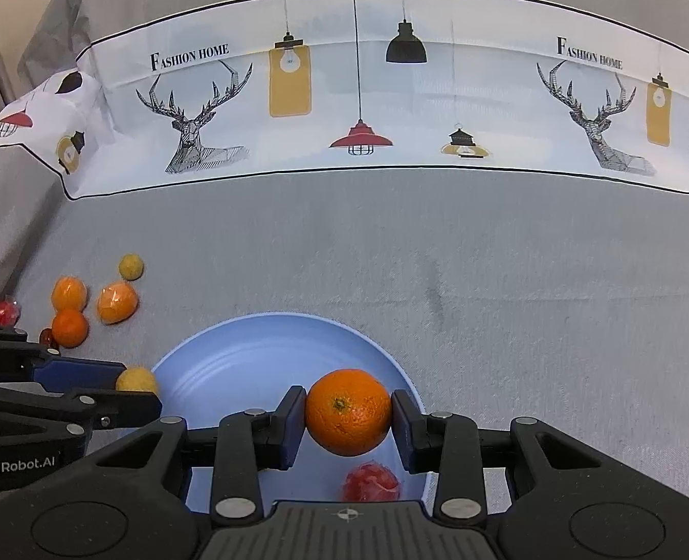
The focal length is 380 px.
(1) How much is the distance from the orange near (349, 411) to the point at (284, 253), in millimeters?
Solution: Straight line: 250 millimeters.
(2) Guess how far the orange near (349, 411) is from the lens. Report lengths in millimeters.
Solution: Approximately 124 millimeters.
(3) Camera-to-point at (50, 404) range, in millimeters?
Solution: It's about 111 millimeters away.
